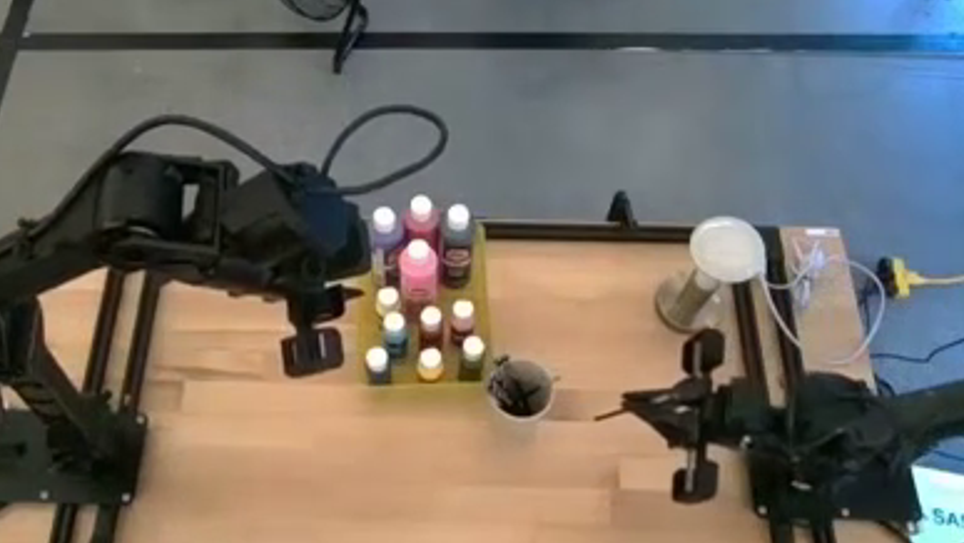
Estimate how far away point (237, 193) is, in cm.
54.3
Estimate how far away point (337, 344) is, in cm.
65.6
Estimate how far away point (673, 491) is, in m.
0.853
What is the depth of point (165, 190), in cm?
53.8
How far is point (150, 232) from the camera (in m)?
0.531
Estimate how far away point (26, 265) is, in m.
0.573
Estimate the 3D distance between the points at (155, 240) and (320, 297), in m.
0.173
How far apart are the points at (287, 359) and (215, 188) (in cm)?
16.8
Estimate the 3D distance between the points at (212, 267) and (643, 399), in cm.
48.7
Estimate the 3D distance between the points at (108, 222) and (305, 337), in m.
0.193
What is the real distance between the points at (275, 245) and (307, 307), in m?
0.127
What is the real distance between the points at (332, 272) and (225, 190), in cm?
10.6
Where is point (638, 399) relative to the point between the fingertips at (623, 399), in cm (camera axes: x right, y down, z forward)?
1.6, 0.0, 0.0
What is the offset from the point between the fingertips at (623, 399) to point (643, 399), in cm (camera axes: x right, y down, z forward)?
2.1, 0.0, 0.0
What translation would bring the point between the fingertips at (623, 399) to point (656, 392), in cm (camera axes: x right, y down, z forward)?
3.4, -0.8, -0.4
